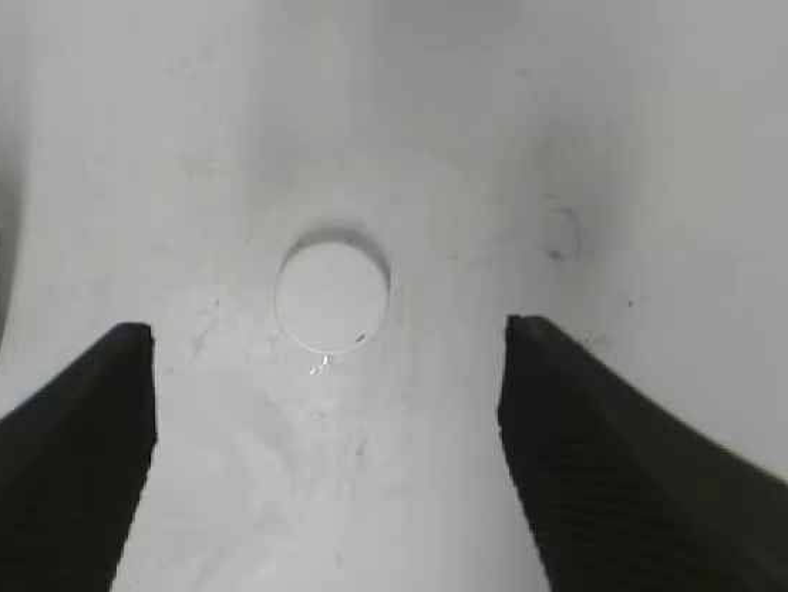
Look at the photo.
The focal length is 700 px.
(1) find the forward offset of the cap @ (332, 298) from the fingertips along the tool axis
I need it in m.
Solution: Looks like 0.102 meters.
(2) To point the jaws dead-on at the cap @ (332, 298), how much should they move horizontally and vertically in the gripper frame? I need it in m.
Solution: You'd move 0.003 meters right and 0.046 meters down.
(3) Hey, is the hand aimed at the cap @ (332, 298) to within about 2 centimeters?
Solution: No.
